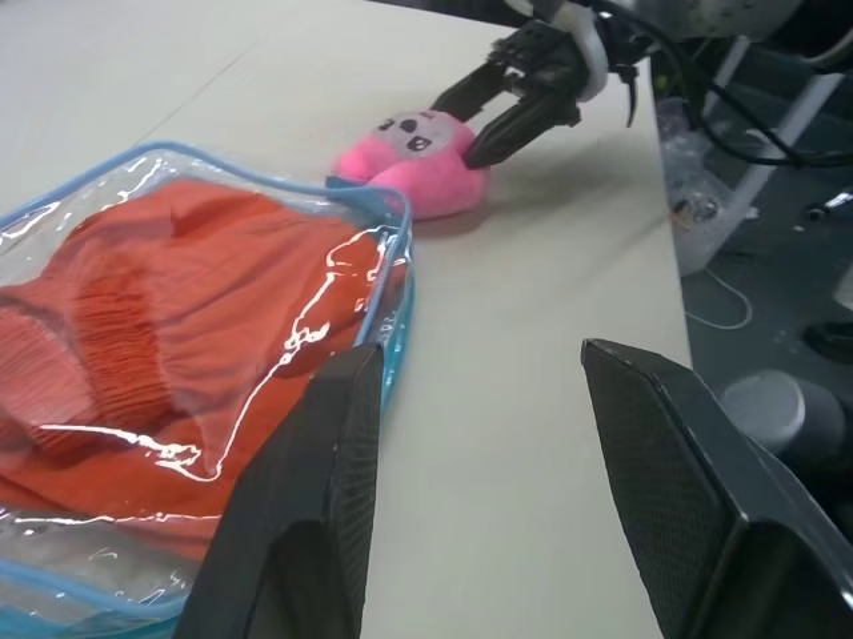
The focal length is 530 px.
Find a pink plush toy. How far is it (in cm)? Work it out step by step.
Location: (409, 156)
Edge pixels: (370, 133), (483, 194)
Size in the image = sqrt((483 - 370)^2 + (194 - 133)^2) = 128 px
Actual size: about 8.1 cm
Distance = focal length * actual size / size in the image = 530 * 8.1 / 128 = 33.5 cm
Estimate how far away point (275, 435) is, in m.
0.07
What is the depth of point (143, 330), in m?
0.22
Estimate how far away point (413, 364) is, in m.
0.25
